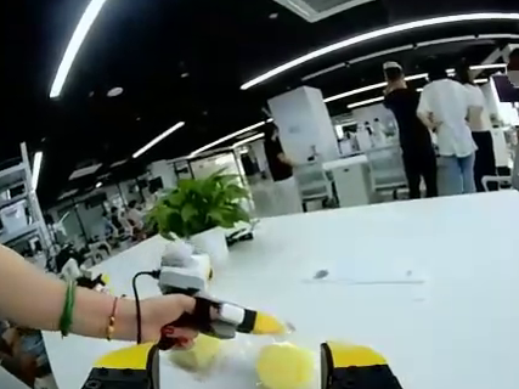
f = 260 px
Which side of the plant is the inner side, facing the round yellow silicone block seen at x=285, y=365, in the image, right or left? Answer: right
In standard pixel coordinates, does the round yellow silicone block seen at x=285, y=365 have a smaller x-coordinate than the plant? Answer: no
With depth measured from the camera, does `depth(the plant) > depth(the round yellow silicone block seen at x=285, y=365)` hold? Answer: yes
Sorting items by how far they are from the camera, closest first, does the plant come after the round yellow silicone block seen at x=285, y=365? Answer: yes
